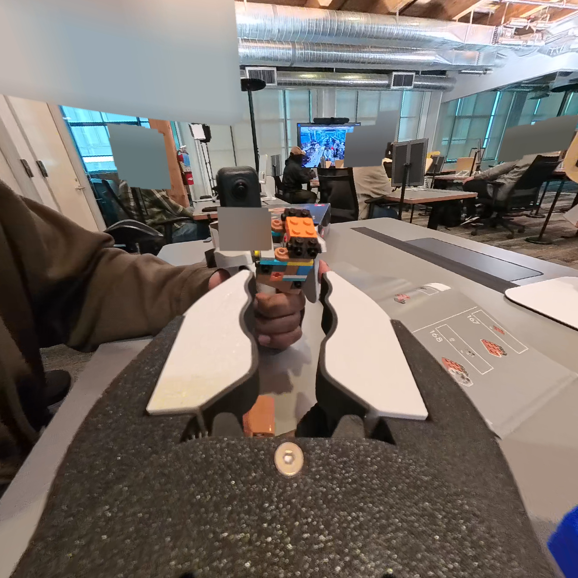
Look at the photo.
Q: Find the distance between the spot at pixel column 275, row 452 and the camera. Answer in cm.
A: 5.1 centimeters.
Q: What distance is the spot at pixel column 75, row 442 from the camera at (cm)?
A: 5.5 centimeters.
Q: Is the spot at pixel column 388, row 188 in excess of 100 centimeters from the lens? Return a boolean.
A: True
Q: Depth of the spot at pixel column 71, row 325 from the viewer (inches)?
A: 12.1 inches.
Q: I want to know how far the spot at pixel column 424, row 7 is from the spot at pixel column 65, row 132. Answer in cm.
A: 582.2 centimeters.
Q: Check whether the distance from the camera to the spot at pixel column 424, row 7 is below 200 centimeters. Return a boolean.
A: False
